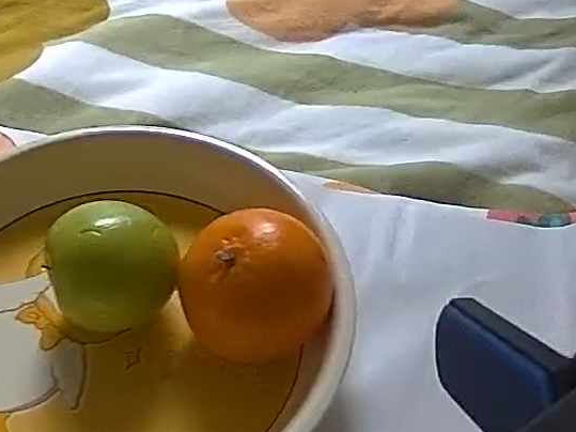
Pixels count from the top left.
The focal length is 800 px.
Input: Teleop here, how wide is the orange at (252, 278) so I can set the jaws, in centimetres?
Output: 5.9 centimetres.
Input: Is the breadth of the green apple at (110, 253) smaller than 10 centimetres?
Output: Yes.
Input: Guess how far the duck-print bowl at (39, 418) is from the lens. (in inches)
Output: 11.9 inches.
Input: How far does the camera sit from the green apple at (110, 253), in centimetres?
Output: 30.7 centimetres.
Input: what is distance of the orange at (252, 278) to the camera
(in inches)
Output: 11.4 inches.
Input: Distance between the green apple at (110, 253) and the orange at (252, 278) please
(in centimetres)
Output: 5.7 centimetres.
